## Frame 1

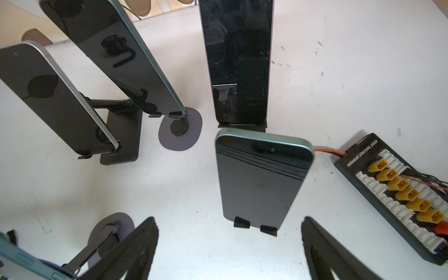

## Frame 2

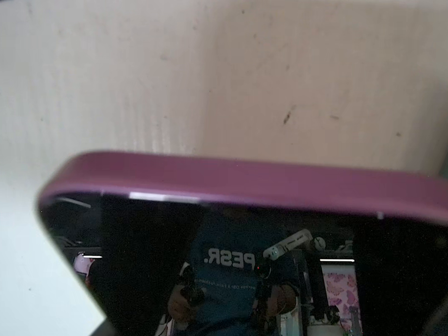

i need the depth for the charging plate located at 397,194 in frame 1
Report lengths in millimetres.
~202 mm
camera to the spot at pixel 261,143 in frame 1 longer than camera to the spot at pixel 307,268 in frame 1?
no
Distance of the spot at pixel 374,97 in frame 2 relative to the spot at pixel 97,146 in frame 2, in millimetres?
~93 mm
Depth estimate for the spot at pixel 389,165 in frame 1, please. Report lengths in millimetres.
~212 mm
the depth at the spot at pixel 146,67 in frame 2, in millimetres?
~89 mm
